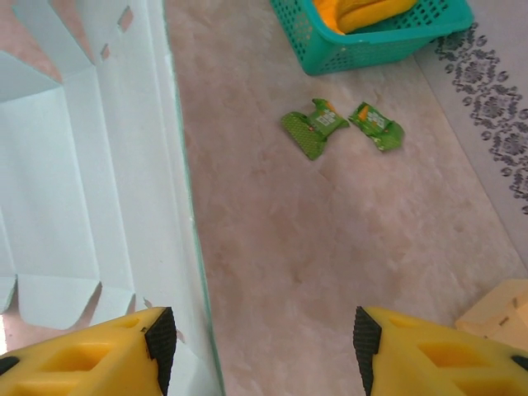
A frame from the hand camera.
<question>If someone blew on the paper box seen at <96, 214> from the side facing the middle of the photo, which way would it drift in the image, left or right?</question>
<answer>left</answer>
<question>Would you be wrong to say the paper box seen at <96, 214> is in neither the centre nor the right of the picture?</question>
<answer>no</answer>
